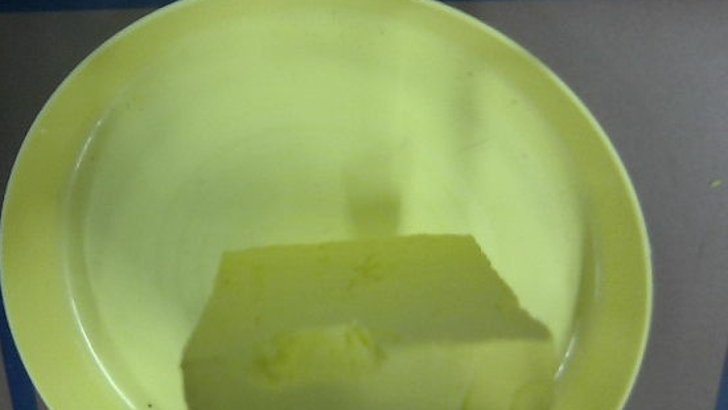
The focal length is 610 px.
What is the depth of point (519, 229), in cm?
19.4
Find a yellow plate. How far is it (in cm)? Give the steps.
Pixel: (292, 109)
Endpoints: (1, 239), (633, 192)
Span in the image = sqrt((633 - 1)^2 + (239 - 192)^2) = 634 px
Actual span ≈ 19.8 cm
Depth = focal length * actual span / span in the image = 610 * 19.8 / 634 = 19.1 cm
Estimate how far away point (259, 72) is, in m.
0.186
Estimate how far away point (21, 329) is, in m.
0.204
